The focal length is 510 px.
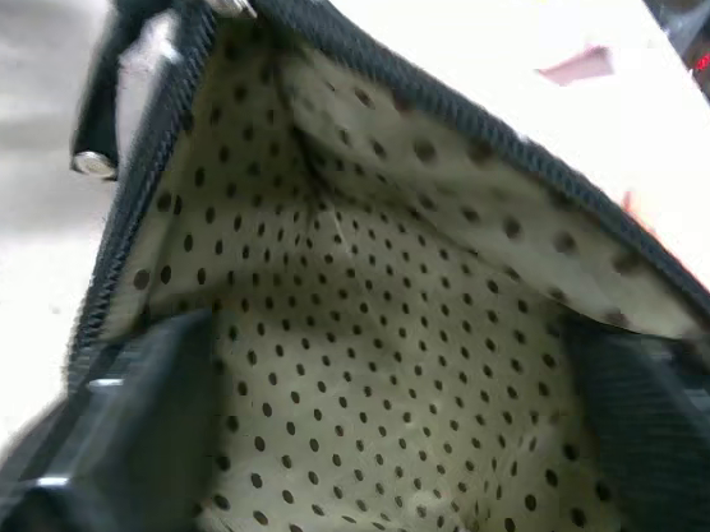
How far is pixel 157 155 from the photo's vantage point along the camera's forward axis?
68 mm

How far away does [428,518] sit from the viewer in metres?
0.128

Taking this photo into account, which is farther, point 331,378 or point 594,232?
point 331,378

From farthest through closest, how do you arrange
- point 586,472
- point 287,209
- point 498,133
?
point 287,209 > point 586,472 > point 498,133

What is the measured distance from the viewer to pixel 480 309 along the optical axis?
0.114m

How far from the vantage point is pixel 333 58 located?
67 mm

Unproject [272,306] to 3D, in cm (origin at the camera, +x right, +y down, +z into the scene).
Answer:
(-2.0, 1.0, 12.0)

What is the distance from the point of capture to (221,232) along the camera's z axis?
0.093m

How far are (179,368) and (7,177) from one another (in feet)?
0.430

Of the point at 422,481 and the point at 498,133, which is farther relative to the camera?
the point at 422,481

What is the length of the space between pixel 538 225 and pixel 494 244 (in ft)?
0.039

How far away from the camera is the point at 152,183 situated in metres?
0.068

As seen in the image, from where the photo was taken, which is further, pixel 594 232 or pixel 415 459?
pixel 415 459

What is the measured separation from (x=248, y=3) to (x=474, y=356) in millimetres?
89

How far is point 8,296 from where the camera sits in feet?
0.471

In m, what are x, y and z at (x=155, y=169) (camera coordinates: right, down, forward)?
(-0.027, -0.013, 0.068)

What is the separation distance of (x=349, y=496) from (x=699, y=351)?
0.082 metres

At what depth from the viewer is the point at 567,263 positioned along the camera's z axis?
0.078 meters

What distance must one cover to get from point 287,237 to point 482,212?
0.173ft

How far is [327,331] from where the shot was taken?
5.22 inches

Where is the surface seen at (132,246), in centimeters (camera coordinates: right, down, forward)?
(-3.1, -0.3, 6.8)

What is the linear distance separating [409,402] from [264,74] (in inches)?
3.72

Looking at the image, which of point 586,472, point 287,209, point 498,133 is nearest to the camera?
point 498,133
